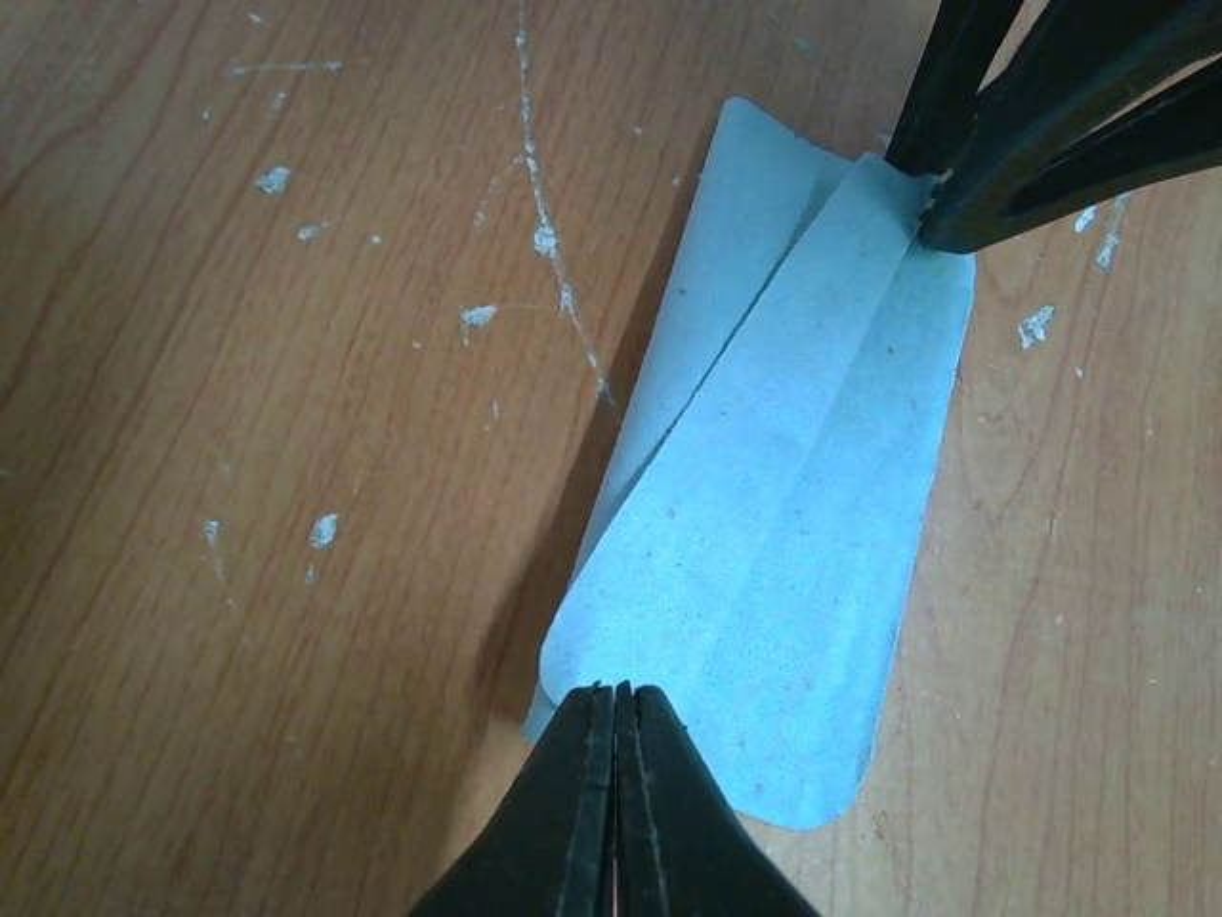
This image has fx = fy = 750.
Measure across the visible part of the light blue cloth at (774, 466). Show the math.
Real size ≈ 6.3 cm
Edges: (626, 417), (921, 516)
Apparent size = sqrt((921 - 626)^2 + (516 - 417)^2) = 311 px
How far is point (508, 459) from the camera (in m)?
0.138
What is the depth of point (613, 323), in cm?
14.7
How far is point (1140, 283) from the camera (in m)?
0.175
